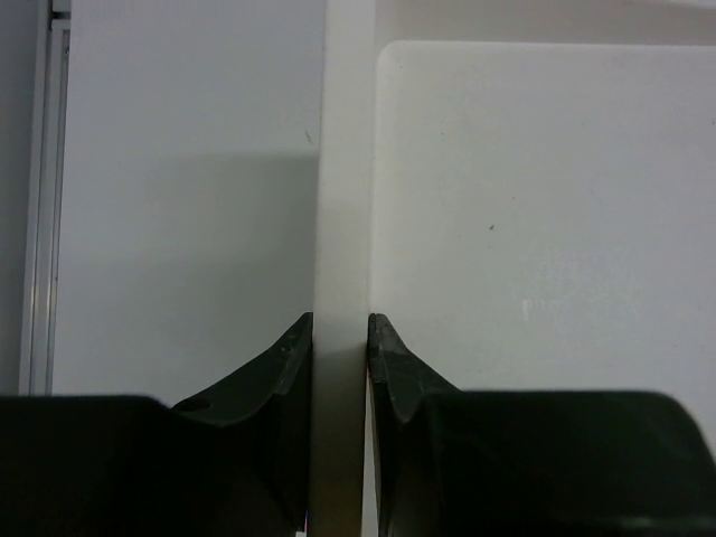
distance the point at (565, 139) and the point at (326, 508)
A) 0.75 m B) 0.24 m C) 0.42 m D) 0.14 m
D
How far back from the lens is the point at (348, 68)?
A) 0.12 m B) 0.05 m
A
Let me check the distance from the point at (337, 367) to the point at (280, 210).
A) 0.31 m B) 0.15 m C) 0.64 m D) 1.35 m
A
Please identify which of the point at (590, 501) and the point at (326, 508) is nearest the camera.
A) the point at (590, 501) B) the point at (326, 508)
A
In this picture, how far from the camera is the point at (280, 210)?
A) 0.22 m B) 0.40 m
B
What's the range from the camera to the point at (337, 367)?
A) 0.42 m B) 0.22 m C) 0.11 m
C
